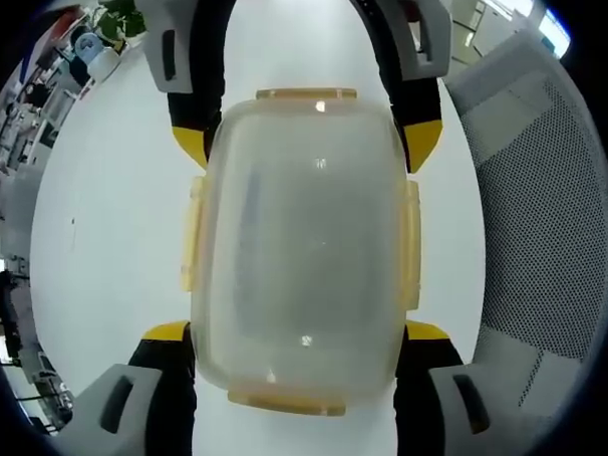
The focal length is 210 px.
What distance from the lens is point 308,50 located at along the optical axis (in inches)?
8.08

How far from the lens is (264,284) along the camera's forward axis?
0.118 metres

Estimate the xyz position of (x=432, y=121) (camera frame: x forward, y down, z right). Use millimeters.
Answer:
(77, -50, 60)

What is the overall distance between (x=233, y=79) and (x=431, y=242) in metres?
0.281

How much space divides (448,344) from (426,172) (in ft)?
0.476

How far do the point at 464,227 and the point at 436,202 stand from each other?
0.118 ft

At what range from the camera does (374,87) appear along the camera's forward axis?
0.603ft

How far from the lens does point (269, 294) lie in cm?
11.7

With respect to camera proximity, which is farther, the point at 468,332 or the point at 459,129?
the point at 459,129

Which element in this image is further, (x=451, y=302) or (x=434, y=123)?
(x=451, y=302)

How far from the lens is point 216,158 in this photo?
4.40 inches

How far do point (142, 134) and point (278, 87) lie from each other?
0.200 m

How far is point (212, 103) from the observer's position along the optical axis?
87 millimetres

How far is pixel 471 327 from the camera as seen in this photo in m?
0.133

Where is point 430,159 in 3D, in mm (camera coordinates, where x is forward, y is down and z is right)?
(164, -63, 117)

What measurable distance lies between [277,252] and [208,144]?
0.247 feet

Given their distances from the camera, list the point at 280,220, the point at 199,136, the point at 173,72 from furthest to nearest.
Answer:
the point at 280,220, the point at 199,136, the point at 173,72

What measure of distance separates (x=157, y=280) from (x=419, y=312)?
24.4 cm

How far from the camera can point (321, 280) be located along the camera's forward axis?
0.383 feet

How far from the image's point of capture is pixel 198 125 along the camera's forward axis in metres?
0.091

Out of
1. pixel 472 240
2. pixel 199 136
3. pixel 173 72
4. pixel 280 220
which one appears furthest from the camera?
pixel 472 240

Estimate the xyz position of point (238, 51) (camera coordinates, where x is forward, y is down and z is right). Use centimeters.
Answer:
(22.2, -25.9, -9.8)

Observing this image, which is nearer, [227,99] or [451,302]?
[451,302]
